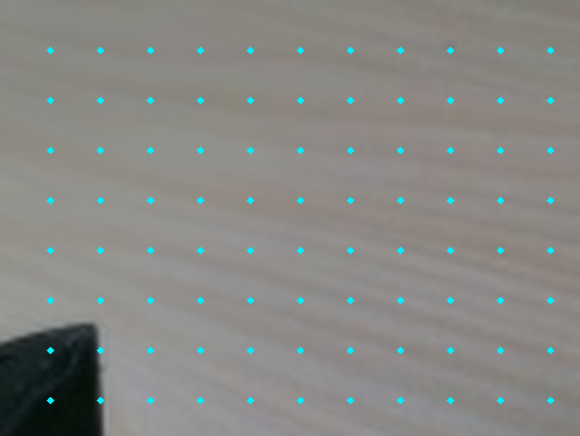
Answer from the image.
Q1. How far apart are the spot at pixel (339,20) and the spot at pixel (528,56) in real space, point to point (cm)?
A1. 5.3

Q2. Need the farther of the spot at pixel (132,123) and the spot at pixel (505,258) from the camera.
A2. spot at pixel (132,123)

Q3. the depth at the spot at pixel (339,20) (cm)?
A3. 27.0

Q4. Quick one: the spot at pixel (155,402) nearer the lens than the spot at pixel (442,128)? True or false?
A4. True

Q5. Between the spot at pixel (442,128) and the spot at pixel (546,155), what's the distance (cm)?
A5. 2.6

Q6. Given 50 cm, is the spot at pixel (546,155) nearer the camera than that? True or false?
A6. True

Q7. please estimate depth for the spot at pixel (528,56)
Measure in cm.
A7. 24.9

